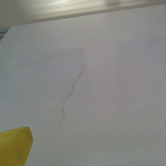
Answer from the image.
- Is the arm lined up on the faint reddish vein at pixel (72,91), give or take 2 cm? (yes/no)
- no
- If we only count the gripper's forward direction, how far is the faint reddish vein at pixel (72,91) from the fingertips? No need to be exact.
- It's 11 cm.
